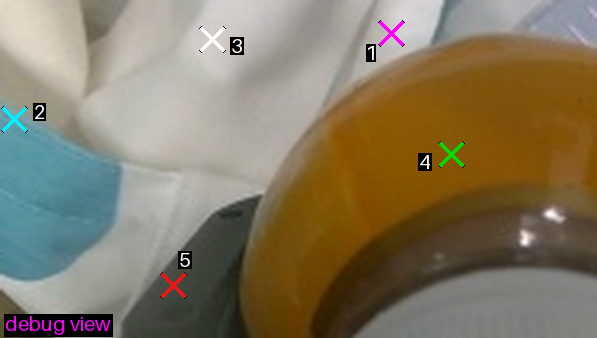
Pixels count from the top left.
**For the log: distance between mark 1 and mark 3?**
6.4 cm

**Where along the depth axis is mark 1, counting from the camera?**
24.4 cm

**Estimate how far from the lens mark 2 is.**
19.5 cm

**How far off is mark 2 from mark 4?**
15.3 cm

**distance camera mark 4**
6.9 cm

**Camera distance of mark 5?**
8.4 cm

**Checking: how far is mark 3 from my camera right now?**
21.6 cm

